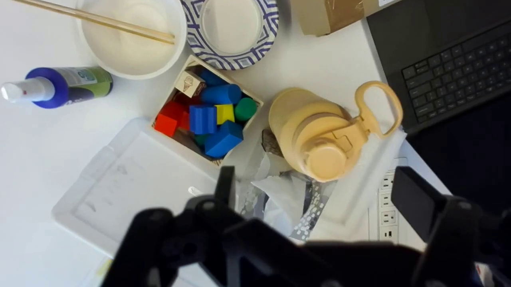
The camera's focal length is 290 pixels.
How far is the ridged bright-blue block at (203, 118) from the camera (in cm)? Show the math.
True size: about 4.5 cm
Edges: (203, 105), (203, 134)
Size in pixels = 134 - 105 = 29 px
Depth = focal length * true size / size in pixels = 290 * 4.5 / 29 = 45.0 cm
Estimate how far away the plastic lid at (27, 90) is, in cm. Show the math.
True size: about 2.4 cm
Edges: (26, 79), (28, 100)
Size in pixels = sqrt((28 - 26)^2 + (100 - 79)^2) = 21 px
Depth = focal length * true size / size in pixels = 290 * 2.4 / 21 = 33.1 cm
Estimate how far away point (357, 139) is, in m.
0.308
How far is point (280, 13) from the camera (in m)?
0.490
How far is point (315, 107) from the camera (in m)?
0.337
